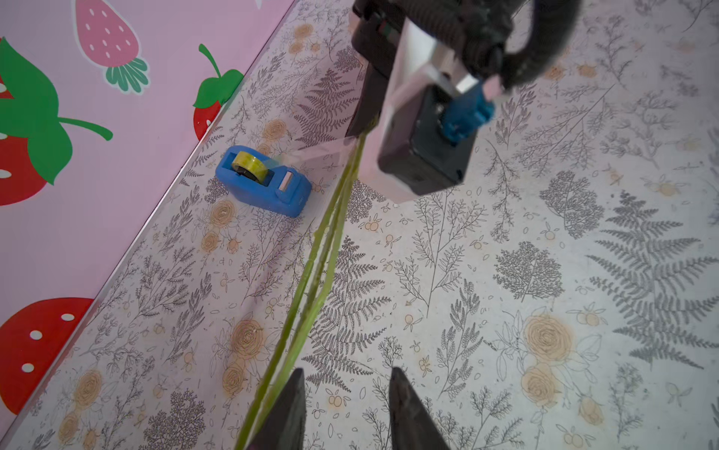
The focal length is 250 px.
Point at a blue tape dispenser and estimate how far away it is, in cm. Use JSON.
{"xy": [268, 186], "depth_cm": 30.9}
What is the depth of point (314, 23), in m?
0.460
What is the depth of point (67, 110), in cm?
28.2
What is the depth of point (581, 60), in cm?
31.5
